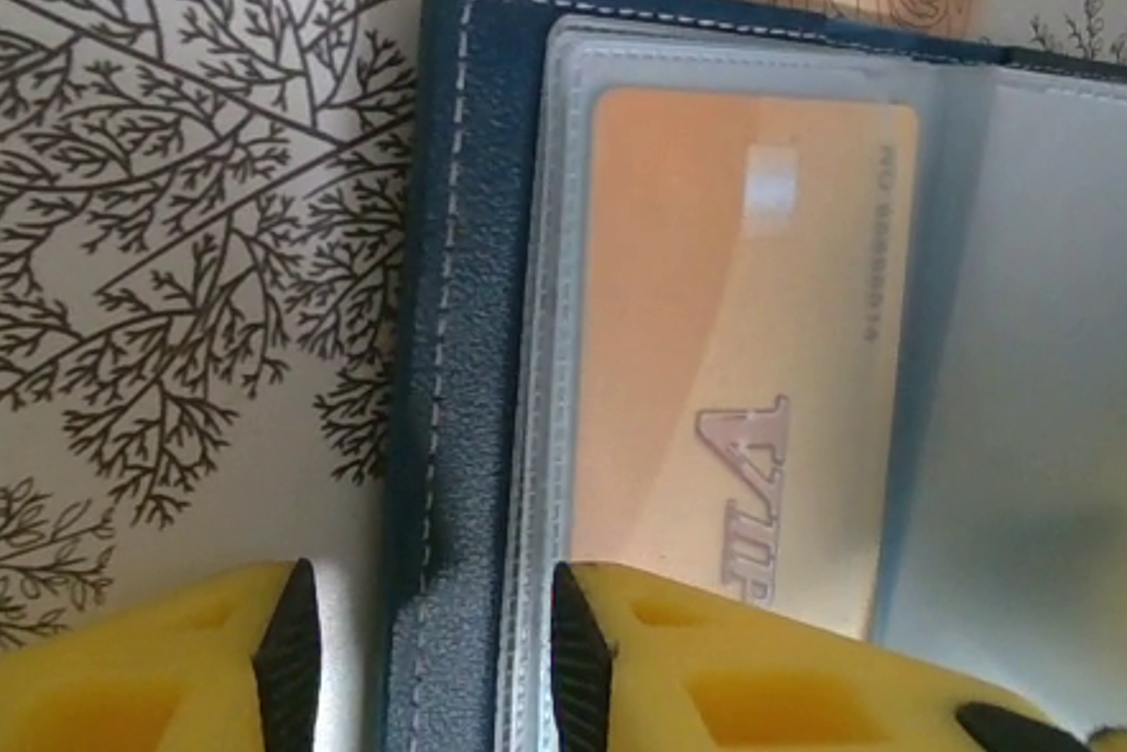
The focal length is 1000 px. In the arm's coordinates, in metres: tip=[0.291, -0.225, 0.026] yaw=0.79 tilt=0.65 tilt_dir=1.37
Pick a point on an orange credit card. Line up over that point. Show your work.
Orange credit card: at (743, 345)
Spot straight below the gripper: (405, 585)
Error right in the image ≈ 0.042 m
Error up in the image ≈ 0.020 m
Image right, in the arm's axes = (cos(yaw), sin(yaw)) = (cos(0.79), sin(0.79)) = (0.704, 0.710)
Image up, in the arm's axes = (-sin(yaw), cos(yaw)) = (-0.710, 0.704)
Move = error right × image right + error up × image up = 0.042 × (0.704, 0.710) + 0.020 × (-0.710, 0.704) = (0.015, 0.044) m
New position = tip + move = (0.291, -0.225) + (0.015, 0.044) = (0.306, -0.181) m
Distance to move = √(0.015² + 0.044²) = 0.046 m
Already lined up (within 0.02 m)? 0.046 ≥ 0.02, so no
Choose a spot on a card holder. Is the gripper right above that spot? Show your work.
Card holder: at (447, 396)
Spot straight below the gripper: (405, 585)
Error right in the image ≈ 0.005 m
Error up in the image ≈ 0.019 m
Image right, in the arm's axes = (cos(yaw), sin(yaw)) = (cos(0.79), sin(0.79)) = (0.704, 0.710)
Image up, in the arm's axes = (-sin(yaw), cos(yaw)) = (-0.710, 0.704)
Move = error right × image right + error up × image up = 0.005 × (0.704, 0.710) + 0.019 × (-0.710, 0.704) = (-0.010, 0.017) m
New position = tip + move = (0.291, -0.225) + (-0.010, 0.017) = (0.281, -0.208) m
Distance to move = √((-0.010)² + 0.017²) = 0.01972 m
Lined up (within 0.02 m)? 0.01972 < 0.02, so yes
